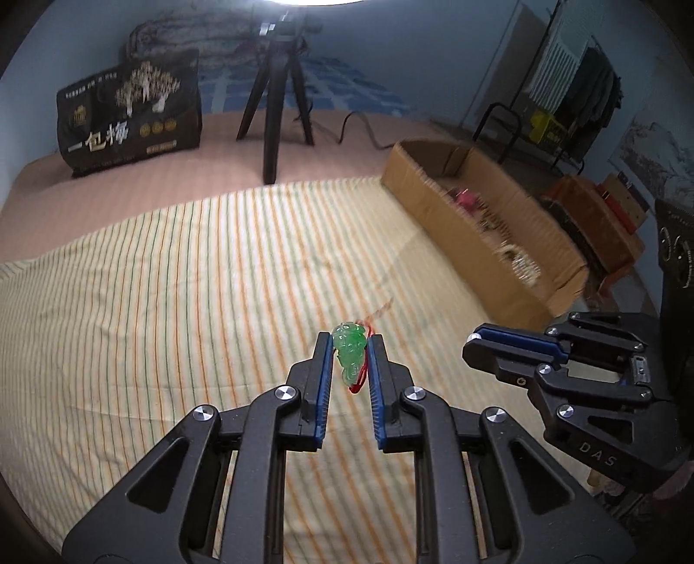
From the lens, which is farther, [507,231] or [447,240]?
[507,231]

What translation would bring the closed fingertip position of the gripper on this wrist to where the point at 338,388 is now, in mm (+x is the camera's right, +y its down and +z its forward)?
(-6, 43, 40)

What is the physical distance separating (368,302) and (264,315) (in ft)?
0.277

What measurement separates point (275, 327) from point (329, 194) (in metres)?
0.171

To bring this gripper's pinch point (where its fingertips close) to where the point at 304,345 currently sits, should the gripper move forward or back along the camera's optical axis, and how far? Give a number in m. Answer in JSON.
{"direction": "forward", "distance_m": 0.054}

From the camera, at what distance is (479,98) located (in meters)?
1.585

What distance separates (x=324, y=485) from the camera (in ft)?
0.422

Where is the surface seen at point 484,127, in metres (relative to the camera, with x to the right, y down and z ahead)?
(1.156, -1.236, 1.799)

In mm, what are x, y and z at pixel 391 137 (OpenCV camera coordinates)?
(81, -250, 444)

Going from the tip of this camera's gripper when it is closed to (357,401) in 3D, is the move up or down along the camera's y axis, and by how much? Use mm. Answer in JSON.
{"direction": "down", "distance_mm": 52}

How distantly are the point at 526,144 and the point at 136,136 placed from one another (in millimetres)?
2759

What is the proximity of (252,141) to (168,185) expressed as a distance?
0.148 meters

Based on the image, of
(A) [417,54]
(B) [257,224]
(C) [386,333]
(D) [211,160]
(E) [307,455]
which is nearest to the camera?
(E) [307,455]

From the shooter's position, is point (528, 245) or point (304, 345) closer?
point (304, 345)

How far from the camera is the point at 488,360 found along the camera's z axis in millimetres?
125

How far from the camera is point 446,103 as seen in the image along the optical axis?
1.600 metres

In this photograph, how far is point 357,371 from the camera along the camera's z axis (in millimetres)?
120

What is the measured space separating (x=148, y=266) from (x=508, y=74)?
2.461 m

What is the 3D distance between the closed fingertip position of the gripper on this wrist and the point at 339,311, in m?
0.077

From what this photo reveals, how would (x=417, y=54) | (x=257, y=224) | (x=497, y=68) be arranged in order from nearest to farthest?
(x=257, y=224) < (x=417, y=54) < (x=497, y=68)

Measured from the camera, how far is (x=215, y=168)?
0.944 feet

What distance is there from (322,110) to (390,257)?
38.3 cm

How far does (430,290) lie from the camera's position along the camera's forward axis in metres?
0.241

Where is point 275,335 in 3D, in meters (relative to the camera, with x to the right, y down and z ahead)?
(-0.052, 0.044, 0.184)

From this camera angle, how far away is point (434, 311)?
8.98 inches

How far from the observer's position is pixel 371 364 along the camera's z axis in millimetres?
99

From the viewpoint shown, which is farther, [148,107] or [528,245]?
[528,245]
